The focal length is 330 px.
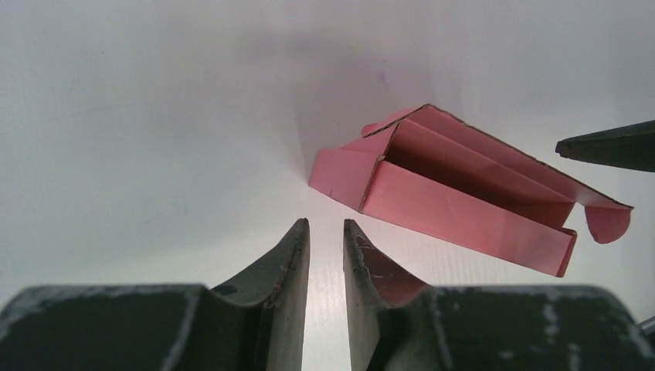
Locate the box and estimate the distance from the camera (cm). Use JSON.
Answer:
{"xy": [463, 197], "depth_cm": 14.8}

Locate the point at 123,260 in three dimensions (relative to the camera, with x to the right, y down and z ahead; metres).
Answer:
(-0.109, 0.039, 0.174)

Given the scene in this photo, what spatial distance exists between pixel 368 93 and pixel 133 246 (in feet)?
0.546

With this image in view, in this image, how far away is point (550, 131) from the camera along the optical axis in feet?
0.913

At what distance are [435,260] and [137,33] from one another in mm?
234

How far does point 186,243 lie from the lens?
18.5cm

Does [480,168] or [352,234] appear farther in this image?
[480,168]

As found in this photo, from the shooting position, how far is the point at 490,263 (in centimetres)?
26.2

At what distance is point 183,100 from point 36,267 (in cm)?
10.9

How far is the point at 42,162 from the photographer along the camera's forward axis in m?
0.161

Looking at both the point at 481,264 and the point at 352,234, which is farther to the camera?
the point at 481,264

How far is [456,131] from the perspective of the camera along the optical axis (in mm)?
128

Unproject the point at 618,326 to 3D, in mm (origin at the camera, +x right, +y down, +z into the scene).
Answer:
(27, 13, 31)

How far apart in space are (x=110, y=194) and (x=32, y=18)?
0.090 meters

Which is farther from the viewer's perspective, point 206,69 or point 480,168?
point 206,69

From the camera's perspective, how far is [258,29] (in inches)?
7.60

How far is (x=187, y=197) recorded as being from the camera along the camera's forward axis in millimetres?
184

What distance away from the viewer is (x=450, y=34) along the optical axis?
9.43 inches
